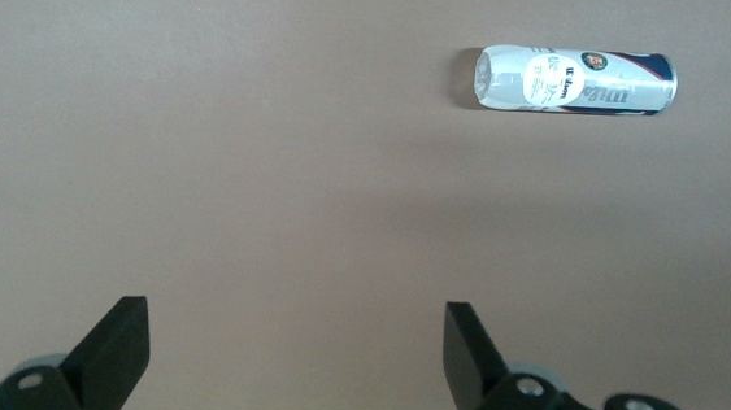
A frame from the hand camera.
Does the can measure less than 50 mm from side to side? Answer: No
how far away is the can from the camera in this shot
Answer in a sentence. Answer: The can lies at roughly 564 mm from the camera.
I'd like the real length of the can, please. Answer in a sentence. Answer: At its longest, the can measures roughly 227 mm.
